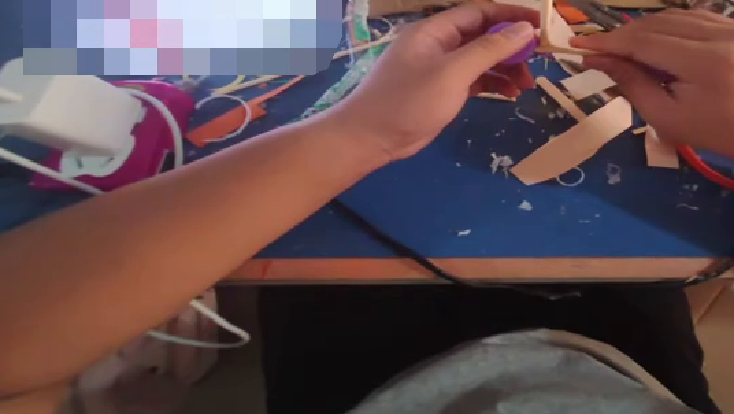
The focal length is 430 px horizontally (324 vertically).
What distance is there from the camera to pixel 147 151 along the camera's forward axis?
12.71 inches

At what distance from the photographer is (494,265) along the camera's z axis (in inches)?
11.19

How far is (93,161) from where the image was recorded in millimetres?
324

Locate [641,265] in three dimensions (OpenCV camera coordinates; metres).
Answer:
(0.174, 0.054, 0.264)

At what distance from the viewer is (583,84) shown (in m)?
0.291

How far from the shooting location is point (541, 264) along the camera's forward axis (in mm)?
279

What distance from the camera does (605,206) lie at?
271 mm

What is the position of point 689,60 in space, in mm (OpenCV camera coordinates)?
(151, -88, 162)

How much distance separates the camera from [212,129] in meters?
0.351

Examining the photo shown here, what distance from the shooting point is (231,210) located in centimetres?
25.6

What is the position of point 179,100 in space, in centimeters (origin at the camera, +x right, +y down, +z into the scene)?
(-12.9, -10.2, 34.3)

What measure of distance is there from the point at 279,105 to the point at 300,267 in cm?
15.3

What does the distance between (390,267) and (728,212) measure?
231 millimetres

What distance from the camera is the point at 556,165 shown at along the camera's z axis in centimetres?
28.1
